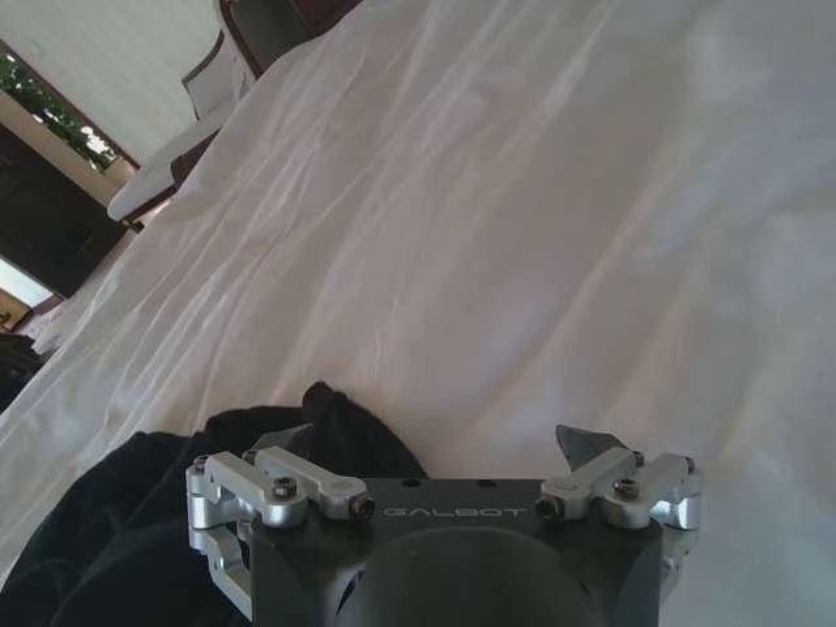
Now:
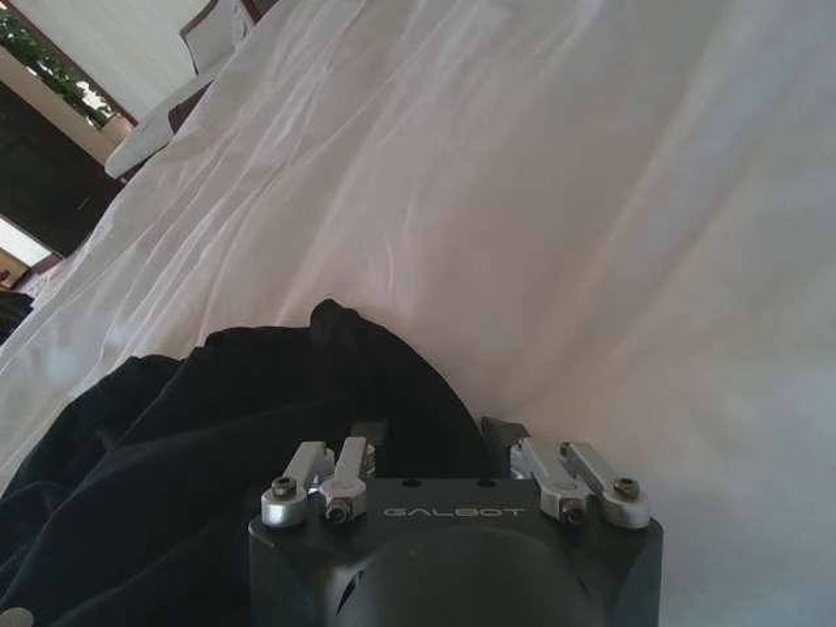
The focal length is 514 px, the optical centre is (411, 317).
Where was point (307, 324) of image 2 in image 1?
[300, 405]
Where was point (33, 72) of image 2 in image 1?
[39, 119]
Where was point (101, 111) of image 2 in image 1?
[104, 155]
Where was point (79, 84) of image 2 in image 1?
[83, 129]
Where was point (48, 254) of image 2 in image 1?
[50, 295]
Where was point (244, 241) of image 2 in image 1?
[244, 313]
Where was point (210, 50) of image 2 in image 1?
[211, 96]
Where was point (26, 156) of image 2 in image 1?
[31, 200]
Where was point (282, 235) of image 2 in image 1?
[279, 310]
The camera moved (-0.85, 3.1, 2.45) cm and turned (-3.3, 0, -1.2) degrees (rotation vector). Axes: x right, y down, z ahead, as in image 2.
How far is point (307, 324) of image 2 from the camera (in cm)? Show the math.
Same point in image 1: (300, 405)
Lens distortion: small
Corrected for the turn = (300, 405) rotated by (3.3, 0, 1.2) degrees = (299, 372)
Disparity in y = 372 - 324 = 48 px
Pixels from centre = 372 - 317 = 55 px
Depth = (focal length * move down - pixels from centre * move ahead) / disparity = (514 * 3.1 - 55 * 2.45) / 48 = (1593.4 - 134.75) / 48 = 1458.65 / 48 = 30.4 cm
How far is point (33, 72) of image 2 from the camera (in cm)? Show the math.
Same point in image 1: (39, 119)
Lens distortion: small
Corrected for the turn = (39, 119) rotated by (3.3, 0, 1.2) degrees = (34, 76)
Disparity in y = 76 - 72 = 4 px, too small to triangulate
Estimated depth ≈ 414.7 cm
